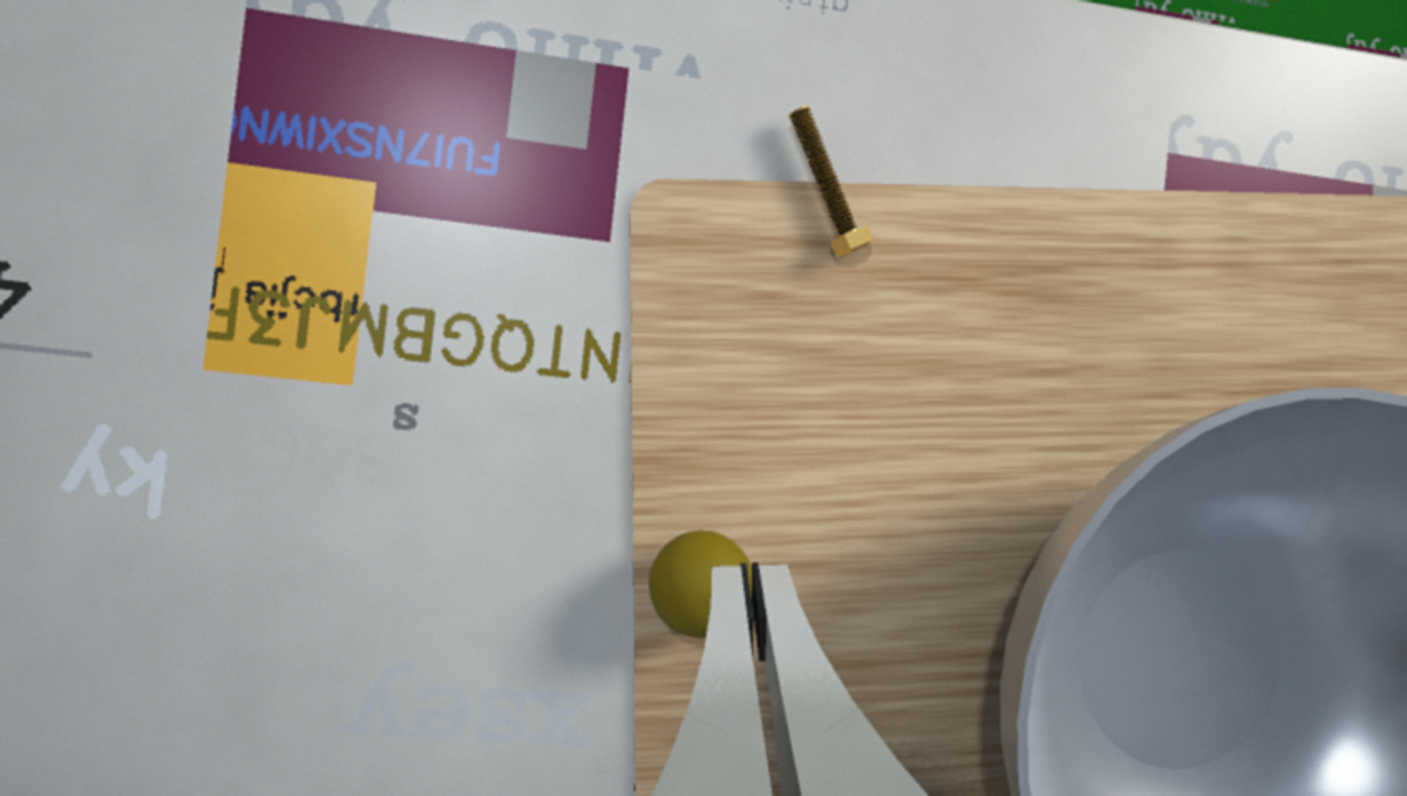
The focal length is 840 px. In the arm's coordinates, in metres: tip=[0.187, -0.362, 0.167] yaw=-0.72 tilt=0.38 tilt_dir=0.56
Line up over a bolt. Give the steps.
Bolt: at (828, 184)
Where the gripper would land: (682, 505)
Gap right in the picture ≈ 0.051 m
Gap up in the picture ≈ 0.107 m
Picture right, in the arm's axes = (cos(yaw), sin(yaw)) = (cos(-0.72), sin(-0.72)) = (0.752, -0.659)
Picture up, in the arm's axes = (-sin(yaw), cos(yaw)) = (0.659, 0.752)
Move = gap right * picture right + gap up * picture up = 0.051 * (0.752, -0.659) + 0.107 * (0.659, 0.752) = (0.109, 0.047) m
New position = tip + move = (0.187, -0.362) + (0.109, 0.047) = (0.296, -0.315) m
Distance to move = sqrt(0.109^2 + 0.047^2) = 0.119 m
Lined up to begin with (within 0.02 m)? 0.119 >= 0.02, so no
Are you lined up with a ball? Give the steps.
Ball: at (691, 579)
Where the gripper would land: (682, 505)
Gap right in the picture ≈ -0.001 m
Gap up in the picture ≈ -0.018 m
Picture right, in the arm's axes = (cos(yaw), sin(yaw)) = (cos(-0.72), sin(-0.72)) = (0.752, -0.659)
Picture up, in the arm's axes = (-sin(yaw), cos(yaw)) = (0.659, 0.752)
Move = gap right * picture right + gap up * picture up = -0.001 * (0.752, -0.659) + (-0.018) * (0.659, 0.752) = (-0.013, -0.013) m
New position = tip + move = (0.187, -0.362) + (-0.013, -0.013) = (0.174, -0.375) m
Distance to move = sqrt((-0.013)^2 + (-0.013)^2) = 0.018 m
Lined up (within 0.02 m)? 0.018 < 0.02, so yes
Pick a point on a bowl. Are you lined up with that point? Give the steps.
Bowl: at (1223, 614)
Where the gripper would land: (682, 505)
Gap right in the picture ≈ 0.196 m
Gap up in the picture ≈ -0.048 m
Picture right, in the arm's axes = (cos(yaw), sin(yaw)) = (cos(-0.72), sin(-0.72)) = (0.752, -0.659)
Picture up, in the arm's axes = (-sin(yaw), cos(yaw)) = (0.659, 0.752)
Move = gap right * picture right + gap up * picture up = 0.196 * (0.752, -0.659) + (-0.048) * (0.659, 0.752) = (0.116, -0.165) m
New position = tip + move = (0.187, -0.362) + (0.116, -0.165) = (0.303, -0.527) m
Distance to move = sqrt(0.116^2 + (-0.165)^2) = 0.202 m
Lined up (within 0.02 m)? 0.202 >= 0.02, so no
